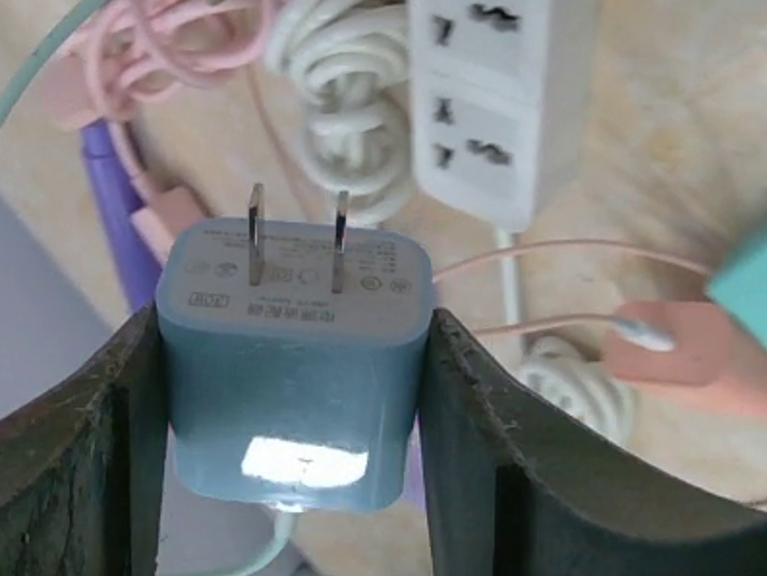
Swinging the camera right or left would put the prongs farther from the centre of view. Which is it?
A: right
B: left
A: right
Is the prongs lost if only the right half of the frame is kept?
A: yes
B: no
A: yes
